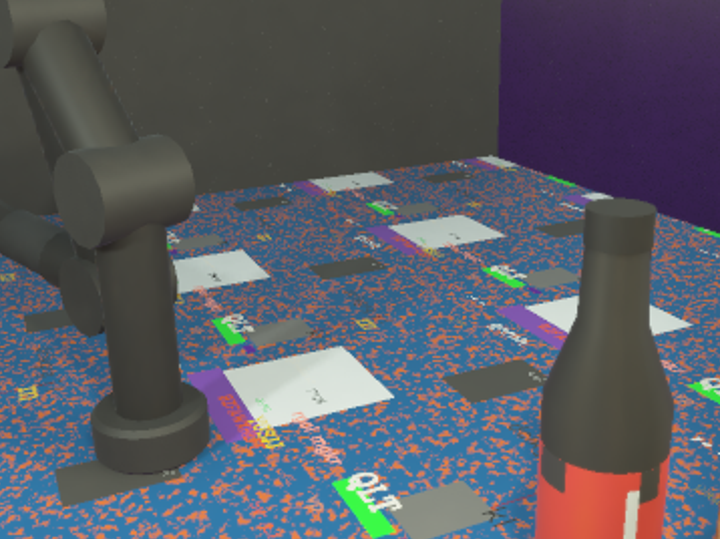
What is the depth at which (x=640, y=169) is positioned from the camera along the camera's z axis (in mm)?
2727

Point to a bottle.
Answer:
(604,453)

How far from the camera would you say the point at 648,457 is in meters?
0.393

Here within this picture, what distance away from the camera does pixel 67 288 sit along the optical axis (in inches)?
26.54

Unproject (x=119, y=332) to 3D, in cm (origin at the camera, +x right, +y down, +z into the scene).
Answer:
(-16.4, 4.3, 58.6)

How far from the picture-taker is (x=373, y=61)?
54.05 inches

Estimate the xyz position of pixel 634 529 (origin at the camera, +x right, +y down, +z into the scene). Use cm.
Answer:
(12.6, 11.9, 40.4)

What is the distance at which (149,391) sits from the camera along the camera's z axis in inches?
23.64

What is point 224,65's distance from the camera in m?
1.276

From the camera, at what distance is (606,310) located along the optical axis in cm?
38.3

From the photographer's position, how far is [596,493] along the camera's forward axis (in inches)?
15.69
